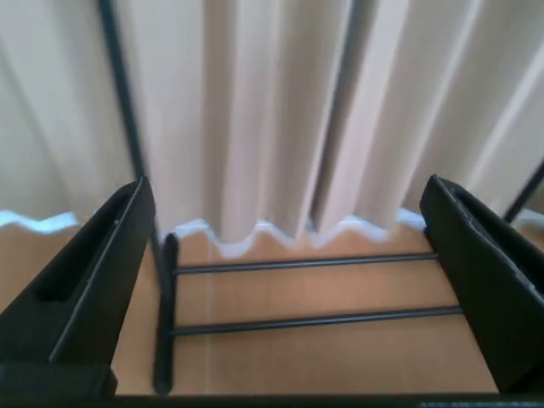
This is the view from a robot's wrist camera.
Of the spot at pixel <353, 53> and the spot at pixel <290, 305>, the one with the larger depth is the spot at pixel <290, 305>.
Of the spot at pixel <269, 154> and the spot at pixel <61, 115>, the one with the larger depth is the spot at pixel <269, 154>.
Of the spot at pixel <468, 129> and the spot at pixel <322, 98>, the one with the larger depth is the spot at pixel <468, 129>.
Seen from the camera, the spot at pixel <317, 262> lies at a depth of 102.1 centimetres.
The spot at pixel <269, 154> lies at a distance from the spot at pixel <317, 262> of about 32.7 centimetres.
